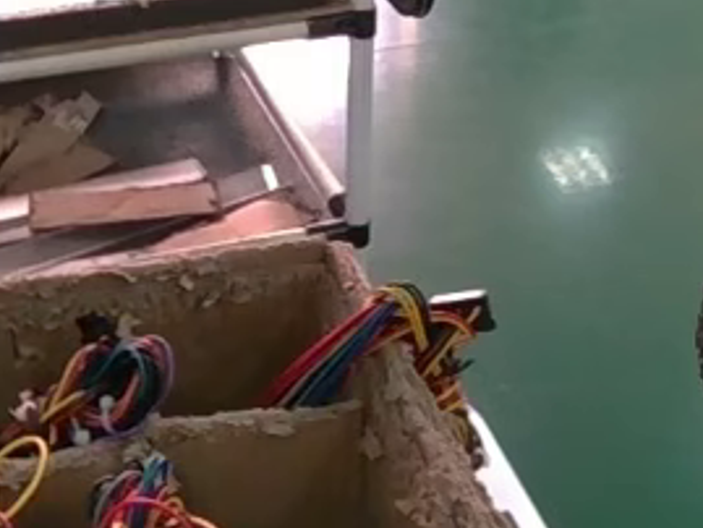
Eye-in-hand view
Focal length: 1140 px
I'm wondering how far the spot at pixel (231, 469) is from the spot at pixel (158, 87). Use cm. No need to be exact. Say it as you would aloud. -> One hundred twenty-six centimetres
Give the pixel coordinates of a partitioned cardboard box. -> (448, 524)
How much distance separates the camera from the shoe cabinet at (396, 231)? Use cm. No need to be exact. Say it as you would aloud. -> Shoe cabinet not visible
